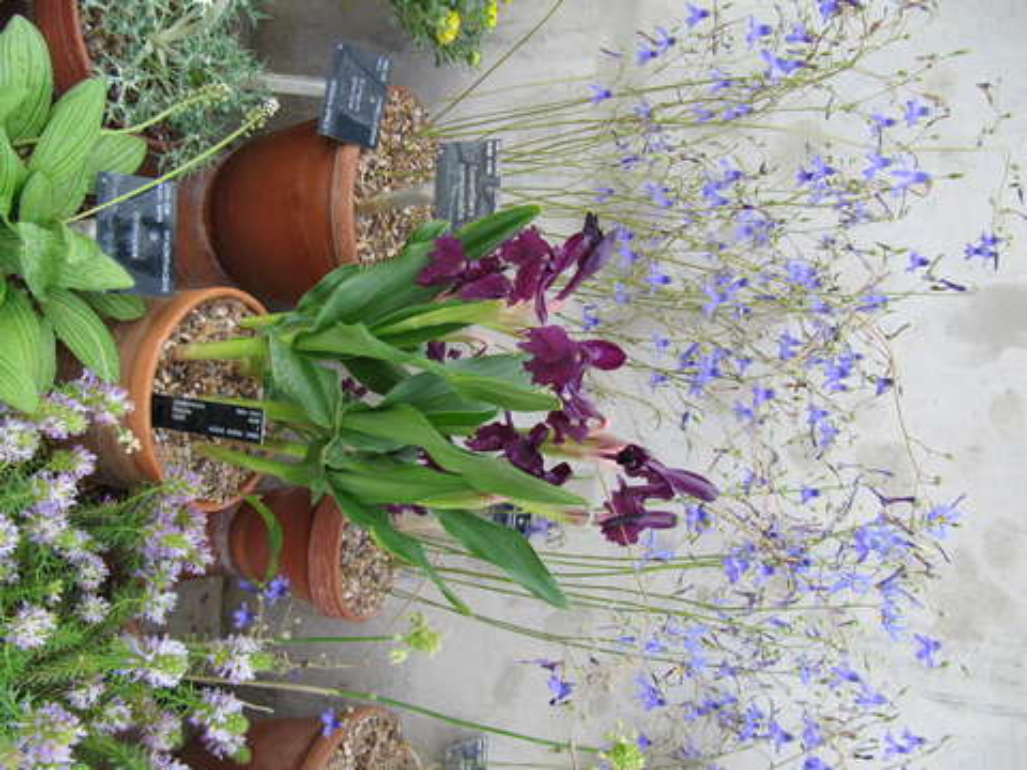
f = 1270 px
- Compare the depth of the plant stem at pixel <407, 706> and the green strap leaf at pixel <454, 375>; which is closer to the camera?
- The green strap leaf.
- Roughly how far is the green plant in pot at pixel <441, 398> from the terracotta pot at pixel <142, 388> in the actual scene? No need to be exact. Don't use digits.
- Twenty-four centimetres.
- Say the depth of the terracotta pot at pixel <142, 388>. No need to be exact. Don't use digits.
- One hundred four centimetres.
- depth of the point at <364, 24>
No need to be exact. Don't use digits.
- One hundred forty-four centimetres.
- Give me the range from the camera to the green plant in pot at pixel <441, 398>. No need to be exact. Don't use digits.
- One hundred four centimetres.
